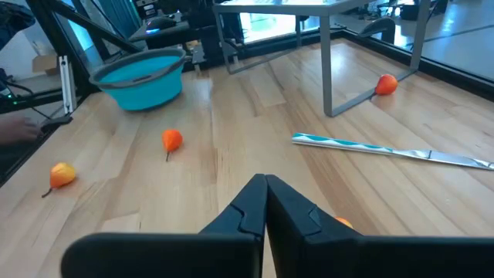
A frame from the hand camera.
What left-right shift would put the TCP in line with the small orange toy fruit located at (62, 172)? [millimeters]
265 mm to the left

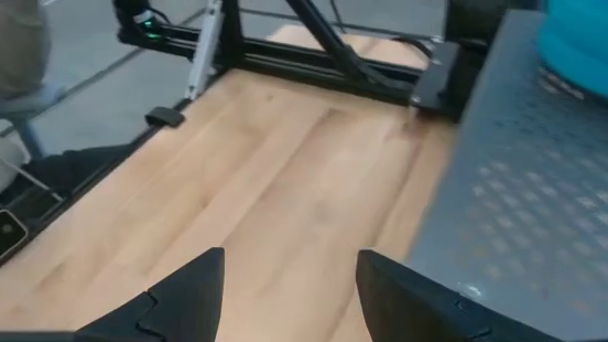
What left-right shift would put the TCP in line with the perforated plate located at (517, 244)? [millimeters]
109 mm to the right

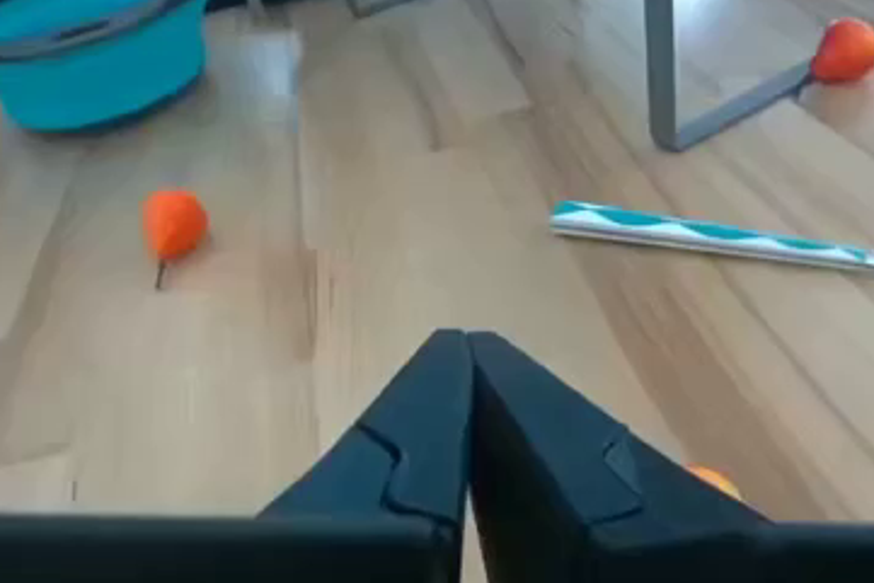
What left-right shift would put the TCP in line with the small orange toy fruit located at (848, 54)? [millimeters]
214 mm to the right

